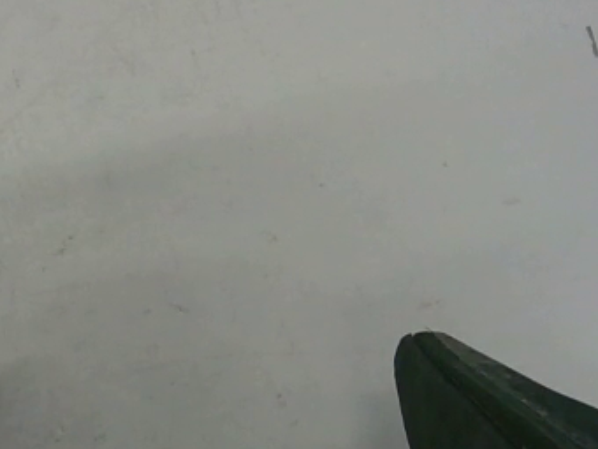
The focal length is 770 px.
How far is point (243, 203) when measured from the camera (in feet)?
0.69

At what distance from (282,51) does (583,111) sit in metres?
0.10

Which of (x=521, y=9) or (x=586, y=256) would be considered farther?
(x=521, y=9)

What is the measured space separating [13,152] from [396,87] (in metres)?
0.12

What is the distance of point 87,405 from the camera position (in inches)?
6.82

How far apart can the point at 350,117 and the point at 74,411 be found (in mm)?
117

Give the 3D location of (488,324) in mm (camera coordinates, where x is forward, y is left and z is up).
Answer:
(215, -50, -27)

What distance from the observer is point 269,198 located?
0.21 metres

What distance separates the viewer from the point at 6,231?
18.5 centimetres

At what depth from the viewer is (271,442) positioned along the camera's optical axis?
0.600 ft

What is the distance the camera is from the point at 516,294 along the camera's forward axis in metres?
0.22

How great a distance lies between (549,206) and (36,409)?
0.16 metres

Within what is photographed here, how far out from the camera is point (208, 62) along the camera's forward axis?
0.23 metres

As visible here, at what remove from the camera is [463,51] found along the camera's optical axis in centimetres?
25.7

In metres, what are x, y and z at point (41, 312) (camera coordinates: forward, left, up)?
(0.179, 0.063, -0.021)

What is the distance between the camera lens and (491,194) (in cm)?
23.5

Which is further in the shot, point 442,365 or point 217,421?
point 217,421

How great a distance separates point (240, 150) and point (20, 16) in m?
0.07

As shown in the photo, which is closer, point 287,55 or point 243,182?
point 243,182

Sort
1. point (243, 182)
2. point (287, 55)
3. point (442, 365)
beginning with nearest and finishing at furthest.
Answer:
point (442, 365) < point (243, 182) < point (287, 55)

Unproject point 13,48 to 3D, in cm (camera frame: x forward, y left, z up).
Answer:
(20.8, 8.1, 5.0)

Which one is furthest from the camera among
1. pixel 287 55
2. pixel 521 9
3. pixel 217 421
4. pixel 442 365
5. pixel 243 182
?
pixel 521 9
